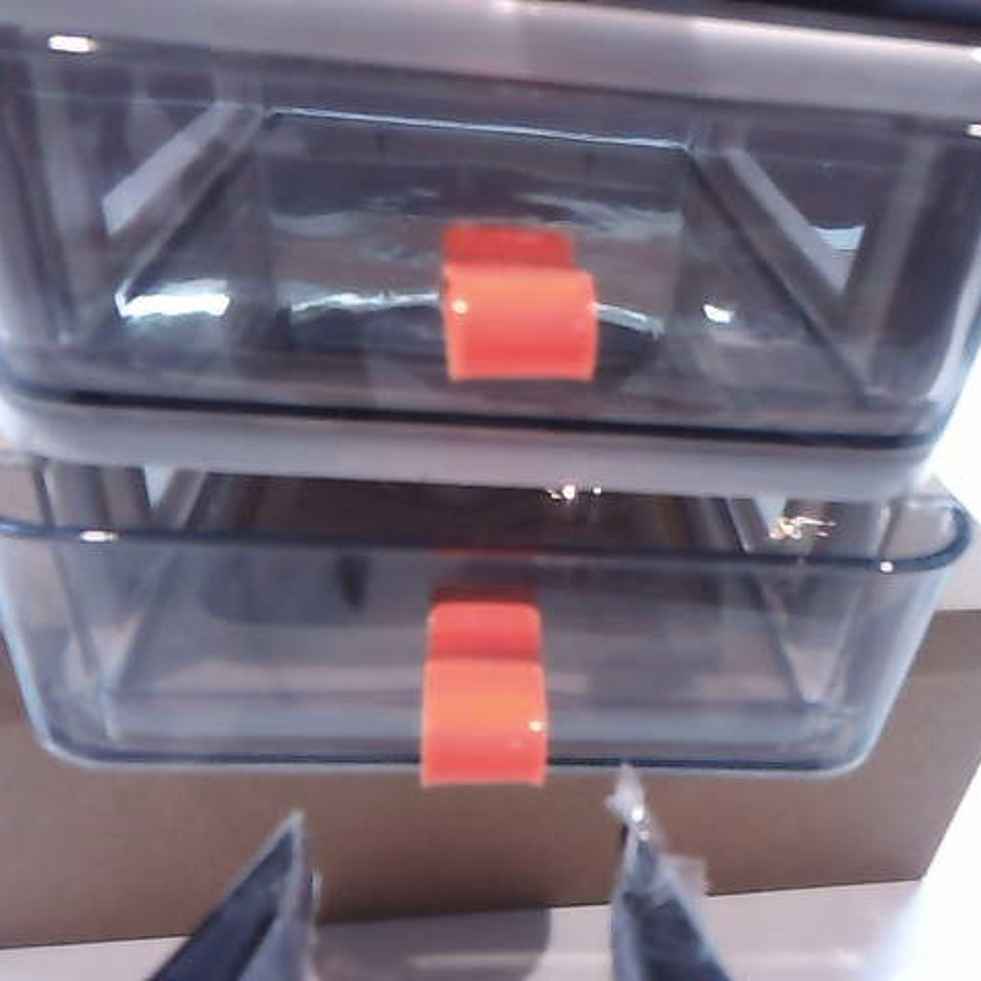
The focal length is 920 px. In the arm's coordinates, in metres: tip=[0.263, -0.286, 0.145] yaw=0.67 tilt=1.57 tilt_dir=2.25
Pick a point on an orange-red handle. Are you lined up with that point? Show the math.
Orange-red handle: at (485, 720)
Spot straight below the gripper: below the picture
Error right in the picture ≈ 0.001 m
Error up in the picture ≈ 0.029 m
Picture right, in the arm's axes = (cos(yaw), sin(yaw)) = (cos(0.67), sin(0.67)) = (0.784, 0.621)
Picture up, in the arm's axes = (-sin(yaw), cos(yaw)) = (-0.621, 0.784)
Move = error right * picture right + error up * picture up = 0.001 * (0.784, 0.621) + 0.029 * (-0.621, 0.784) = (-0.017, 0.023) m
Target = tip + move = (0.263, -0.286) + (-0.017, 0.023) = (0.246, -0.263) m
Distance to move = sqrt((-0.017)^2 + 0.023^2) = 0.029 m
Lined up (within 0.02 m)? 0.029 >= 0.02, so no
